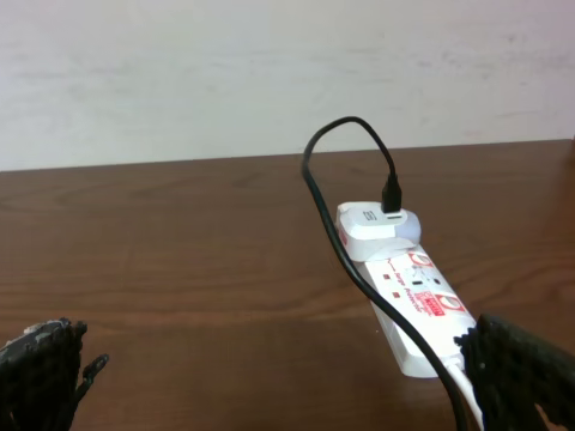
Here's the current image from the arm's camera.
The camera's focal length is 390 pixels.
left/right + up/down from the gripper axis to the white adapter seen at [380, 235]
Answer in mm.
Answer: Shift 97 mm to the right and 85 mm down.
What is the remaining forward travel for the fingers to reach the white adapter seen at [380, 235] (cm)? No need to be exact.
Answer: Still 23 cm.
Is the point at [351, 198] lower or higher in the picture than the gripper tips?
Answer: In the picture, the point at [351, 198] appears higher than the gripper tips.
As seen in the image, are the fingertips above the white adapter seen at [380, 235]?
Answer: No.
